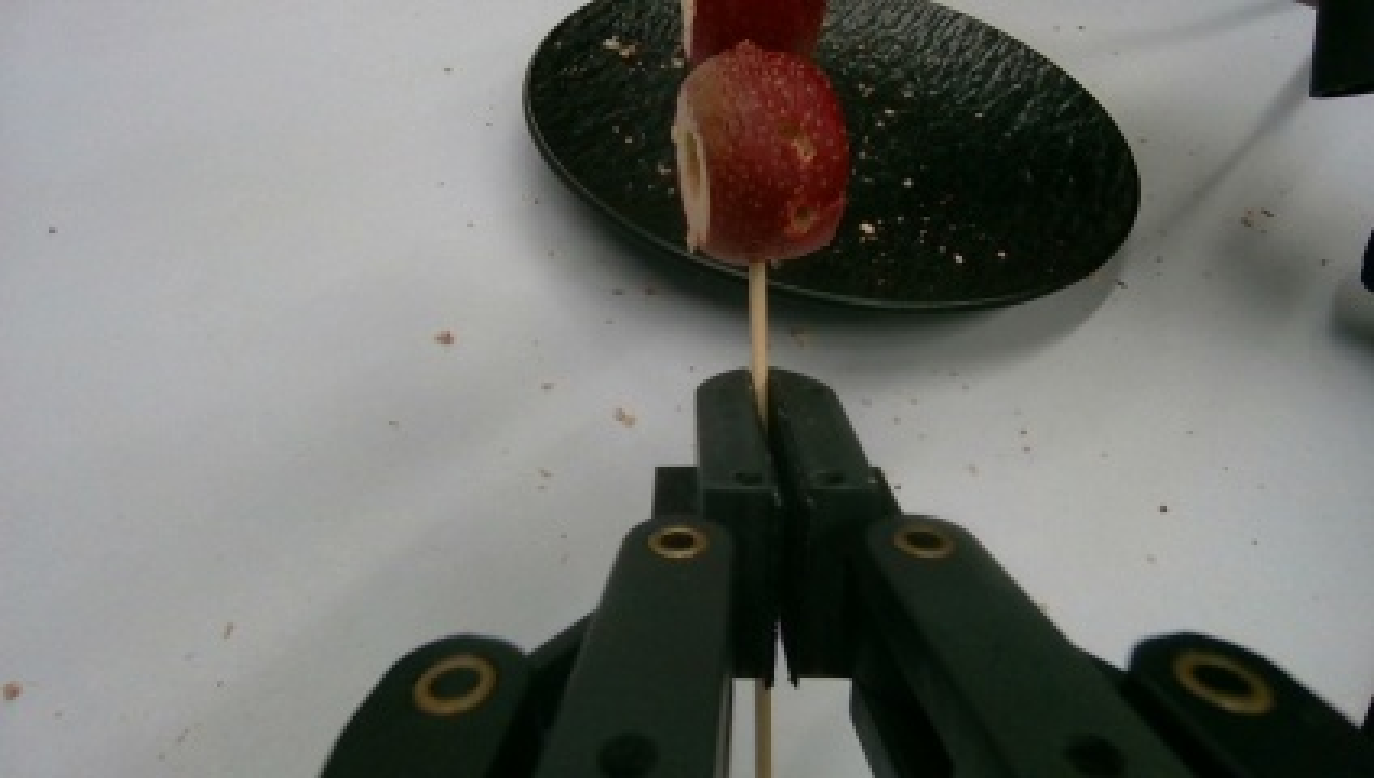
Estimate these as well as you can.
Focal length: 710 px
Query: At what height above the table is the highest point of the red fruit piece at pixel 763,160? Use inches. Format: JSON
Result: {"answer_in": 3.9}
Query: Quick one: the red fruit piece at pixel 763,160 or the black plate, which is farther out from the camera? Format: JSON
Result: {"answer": "black plate"}
